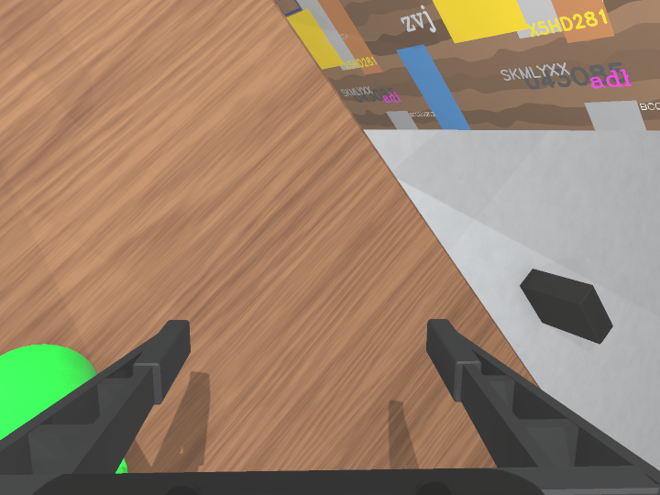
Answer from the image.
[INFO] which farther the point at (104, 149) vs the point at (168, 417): point at (168, 417)
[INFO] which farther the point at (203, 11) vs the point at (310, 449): point at (310, 449)
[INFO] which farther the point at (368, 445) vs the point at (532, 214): point at (532, 214)
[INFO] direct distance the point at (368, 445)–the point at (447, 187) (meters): 1.319
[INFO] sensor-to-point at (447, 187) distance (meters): 1.515
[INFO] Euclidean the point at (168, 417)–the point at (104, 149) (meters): 0.108
